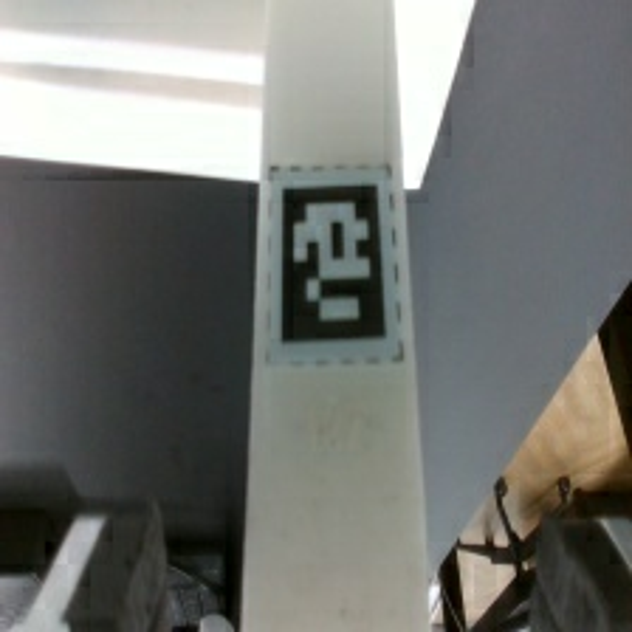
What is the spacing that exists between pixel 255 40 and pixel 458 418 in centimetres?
25.3

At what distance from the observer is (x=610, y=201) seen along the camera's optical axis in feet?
0.78

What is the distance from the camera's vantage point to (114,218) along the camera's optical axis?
217mm

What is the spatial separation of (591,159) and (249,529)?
212 mm

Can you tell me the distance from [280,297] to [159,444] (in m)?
0.27

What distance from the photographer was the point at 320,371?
8.9 centimetres

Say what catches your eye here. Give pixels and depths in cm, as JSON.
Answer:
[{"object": "leg", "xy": [334, 424], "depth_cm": 8.6}]

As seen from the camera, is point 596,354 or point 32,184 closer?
point 32,184

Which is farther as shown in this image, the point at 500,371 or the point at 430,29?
the point at 500,371

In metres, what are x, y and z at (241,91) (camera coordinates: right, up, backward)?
(-0.028, 0.043, -0.155)

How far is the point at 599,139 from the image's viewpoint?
214 millimetres

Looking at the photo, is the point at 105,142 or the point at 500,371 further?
the point at 500,371

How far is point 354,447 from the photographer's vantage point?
8.5 centimetres

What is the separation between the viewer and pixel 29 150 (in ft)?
0.52

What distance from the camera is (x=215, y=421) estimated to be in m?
0.32

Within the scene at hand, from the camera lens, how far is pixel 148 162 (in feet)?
0.54

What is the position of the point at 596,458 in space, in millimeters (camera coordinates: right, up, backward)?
(1195, -359, -1935)

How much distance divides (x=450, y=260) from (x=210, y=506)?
249 mm
